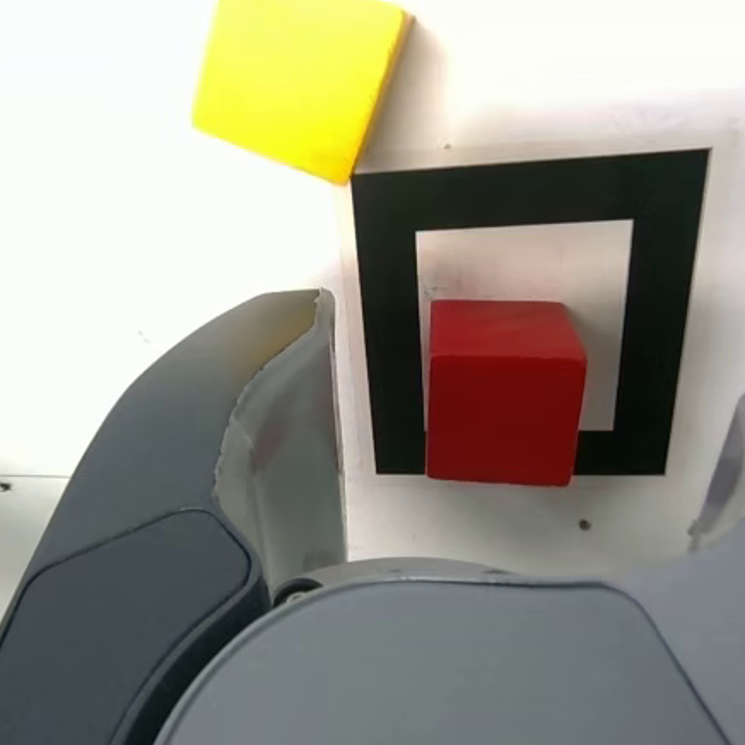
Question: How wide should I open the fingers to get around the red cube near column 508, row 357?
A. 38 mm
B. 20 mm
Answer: A

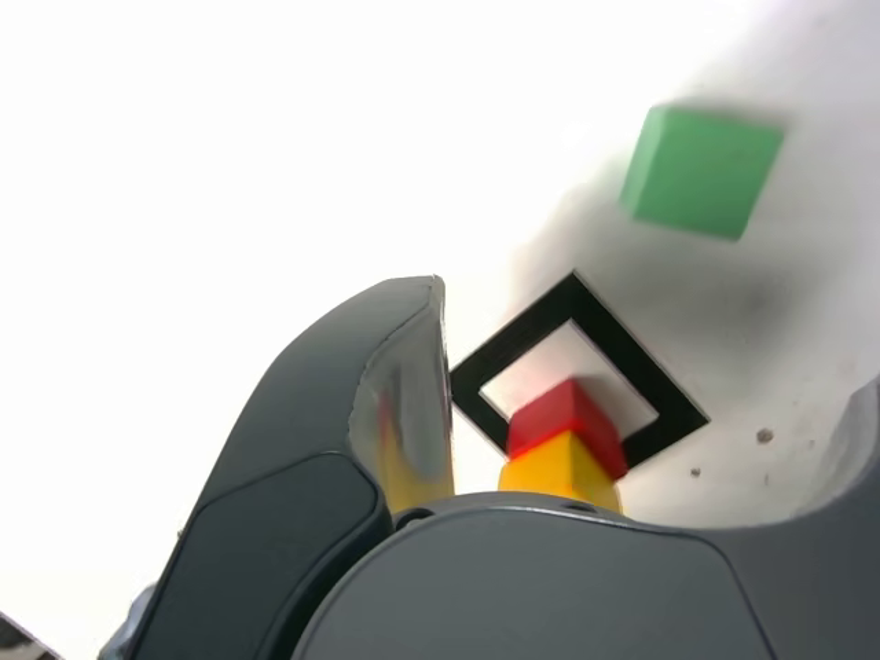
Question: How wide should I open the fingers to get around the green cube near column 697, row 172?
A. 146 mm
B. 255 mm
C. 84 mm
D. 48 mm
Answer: D

